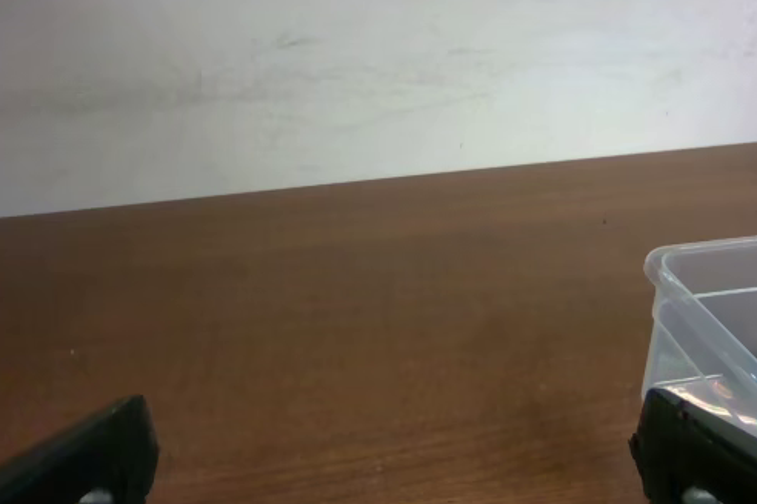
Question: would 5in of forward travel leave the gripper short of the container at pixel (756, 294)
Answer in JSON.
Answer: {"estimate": true}

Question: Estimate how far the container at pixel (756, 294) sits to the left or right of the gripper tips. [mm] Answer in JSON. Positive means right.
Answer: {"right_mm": 204}

